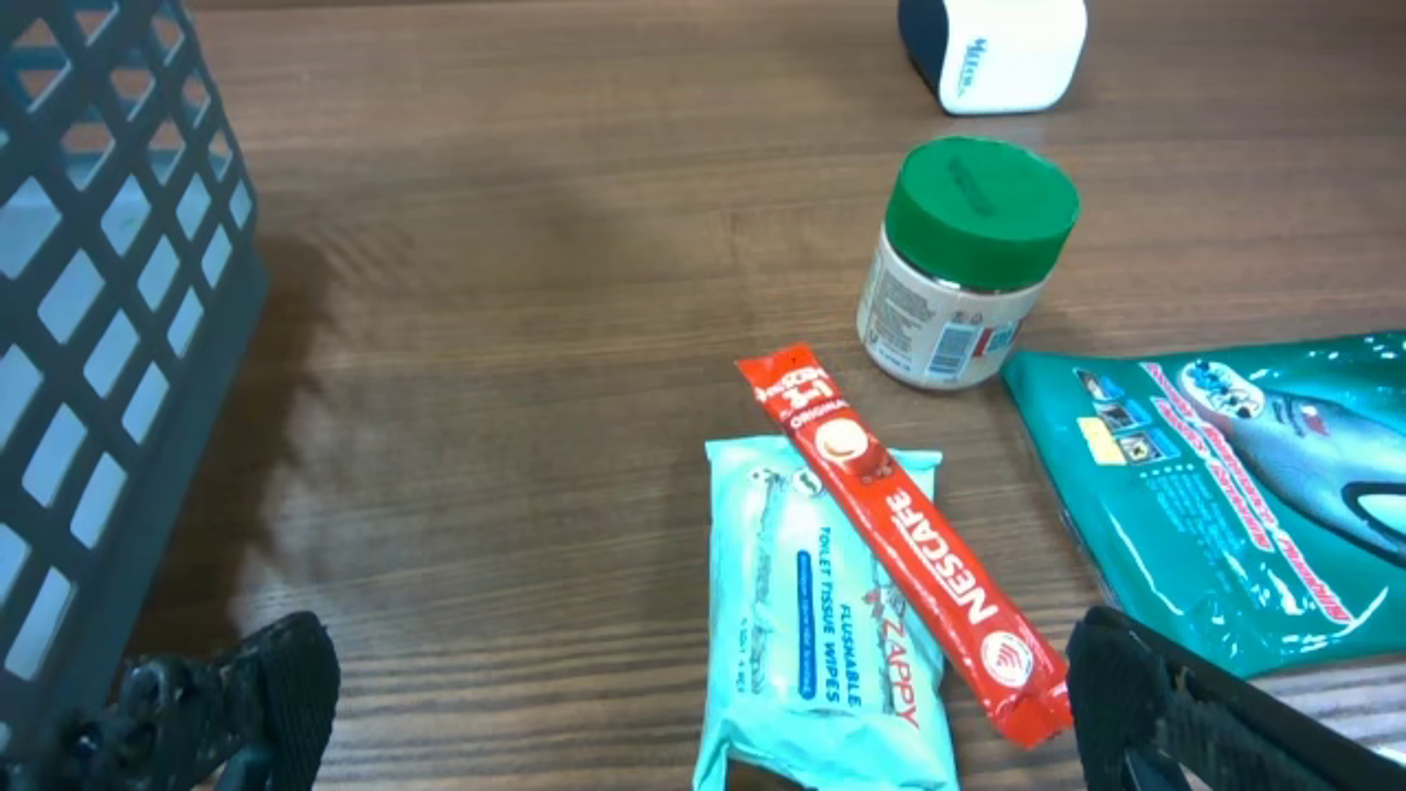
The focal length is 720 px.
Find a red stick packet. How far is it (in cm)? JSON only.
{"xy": [1007, 662], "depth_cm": 19.9}
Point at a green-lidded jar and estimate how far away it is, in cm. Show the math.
Position in the image: (983, 205)
Opposite edges: (900, 379), (1011, 145)
Span in pixels = √((1011 - 900)² + (379 - 145)²) = 259 px
Real span ≈ 10.0 cm
Depth = focal length · real span / span in pixels = 720 · 10.0 / 259 = 27.8 cm
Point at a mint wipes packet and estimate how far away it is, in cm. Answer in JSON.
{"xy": [827, 715], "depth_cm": 18.8}
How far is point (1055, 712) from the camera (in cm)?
19.3
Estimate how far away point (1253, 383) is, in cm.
29.8
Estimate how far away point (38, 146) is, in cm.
17.9
